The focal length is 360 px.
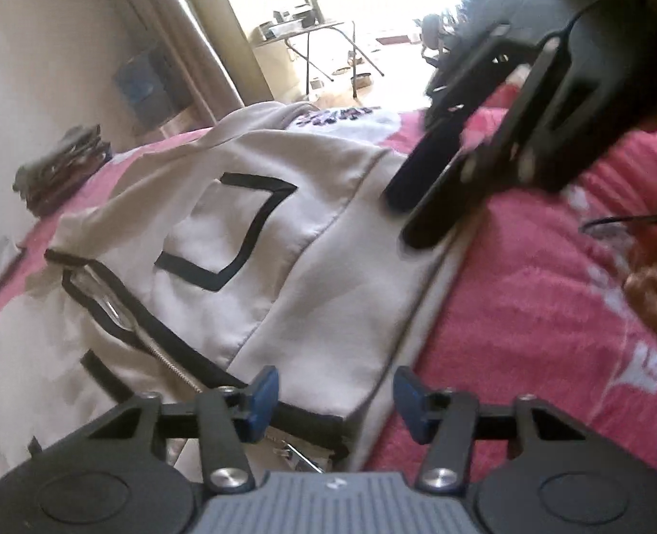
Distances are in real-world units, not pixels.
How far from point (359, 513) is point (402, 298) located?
0.152 meters

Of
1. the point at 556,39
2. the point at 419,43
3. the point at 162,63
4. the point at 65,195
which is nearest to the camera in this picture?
the point at 556,39

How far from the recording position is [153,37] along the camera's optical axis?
134.6 cm

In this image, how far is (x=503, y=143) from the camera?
0.108 meters

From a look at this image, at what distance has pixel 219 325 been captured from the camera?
0.220 metres

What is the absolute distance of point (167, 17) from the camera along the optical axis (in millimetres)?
1258

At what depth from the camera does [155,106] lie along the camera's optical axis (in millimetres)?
1504

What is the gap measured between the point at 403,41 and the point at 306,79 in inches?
39.56

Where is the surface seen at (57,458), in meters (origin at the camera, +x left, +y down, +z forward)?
(0.058, 0.039, 0.051)

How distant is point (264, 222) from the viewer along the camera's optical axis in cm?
26.9

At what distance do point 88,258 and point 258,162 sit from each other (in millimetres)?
262

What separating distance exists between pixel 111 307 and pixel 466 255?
311 mm

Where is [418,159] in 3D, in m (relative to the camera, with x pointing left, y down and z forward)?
(-0.042, -0.051, 0.158)

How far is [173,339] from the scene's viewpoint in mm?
222

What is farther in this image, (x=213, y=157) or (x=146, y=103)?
(x=146, y=103)

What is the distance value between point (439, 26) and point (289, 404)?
1.909 m

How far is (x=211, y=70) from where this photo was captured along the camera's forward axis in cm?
150.2

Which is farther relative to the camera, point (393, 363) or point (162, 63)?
point (162, 63)

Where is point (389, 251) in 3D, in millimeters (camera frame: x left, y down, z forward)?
(-37, -10, 218)

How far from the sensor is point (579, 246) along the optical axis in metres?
0.197

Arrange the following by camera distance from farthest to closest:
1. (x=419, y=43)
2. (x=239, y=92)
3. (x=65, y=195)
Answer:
(x=419, y=43)
(x=239, y=92)
(x=65, y=195)

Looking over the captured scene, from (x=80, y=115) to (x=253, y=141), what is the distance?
1.616 metres

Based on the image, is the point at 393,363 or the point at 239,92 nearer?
the point at 393,363
